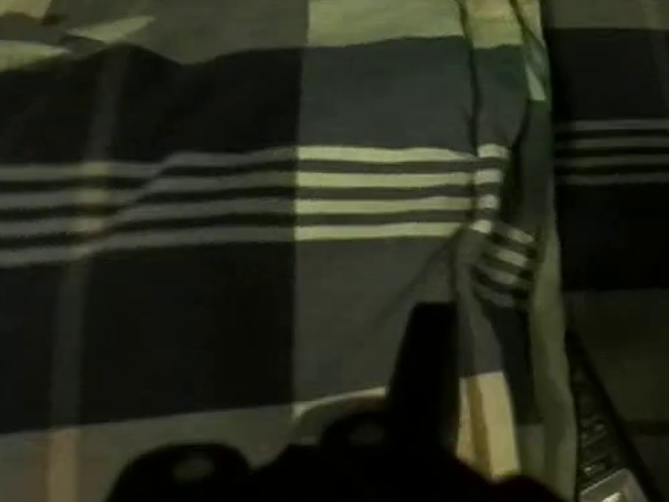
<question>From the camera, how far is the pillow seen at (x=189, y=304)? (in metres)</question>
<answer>0.368</answer>
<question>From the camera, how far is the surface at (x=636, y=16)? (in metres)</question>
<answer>0.576</answer>
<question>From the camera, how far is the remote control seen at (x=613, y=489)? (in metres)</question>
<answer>0.512</answer>
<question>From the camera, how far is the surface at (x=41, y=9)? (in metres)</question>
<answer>0.670</answer>
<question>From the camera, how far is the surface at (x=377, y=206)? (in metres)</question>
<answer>0.382</answer>
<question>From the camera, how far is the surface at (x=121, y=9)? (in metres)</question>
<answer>0.636</answer>
